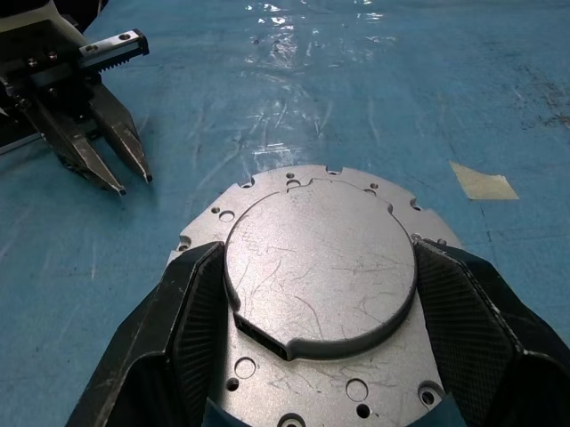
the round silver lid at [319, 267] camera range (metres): 0.09
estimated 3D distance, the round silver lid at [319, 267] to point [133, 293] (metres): 0.09
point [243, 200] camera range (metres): 0.12
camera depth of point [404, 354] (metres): 0.08
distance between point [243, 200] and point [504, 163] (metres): 0.16
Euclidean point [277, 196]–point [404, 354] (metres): 0.06
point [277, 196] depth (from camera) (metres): 0.11
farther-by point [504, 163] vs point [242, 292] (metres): 0.10
